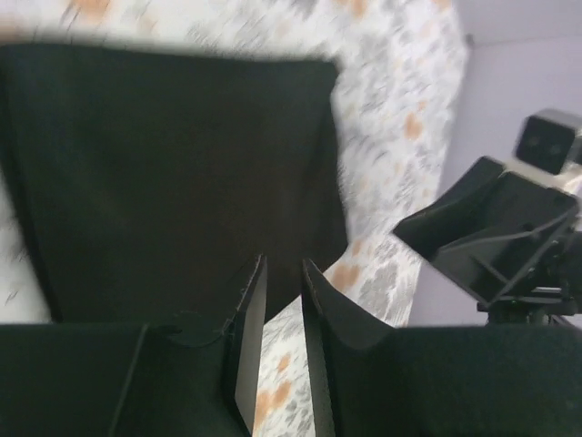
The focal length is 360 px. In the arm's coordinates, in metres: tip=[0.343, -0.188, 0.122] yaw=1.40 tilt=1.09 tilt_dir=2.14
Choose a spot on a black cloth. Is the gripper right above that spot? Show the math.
Black cloth: pixel (156, 168)
Where the gripper would land: (139, 228)
Offset right in the image ≈ 0.014 m
Offset up in the image ≈ 0.033 m
Image right, in the arm's axes = (cos(yaw), sin(yaw)) = (cos(1.40), sin(1.40)) = (0.170, 0.985)
Image up, in the arm's axes = (-sin(yaw), cos(yaw)) = (-0.985, 0.170)
Move = offset right × image right + offset up × image up = 0.014 × (0.170, 0.985) + 0.033 × (-0.985, 0.170) = (-0.030, 0.019) m
Goal = tip + move = (0.343, -0.188) + (-0.030, 0.019) = (0.313, -0.169) m
Length of the move = √((-0.030)² + 0.019²) = 0.036 m
Lined up (within 0.02 m)? 0.036 ≥ 0.02, so no
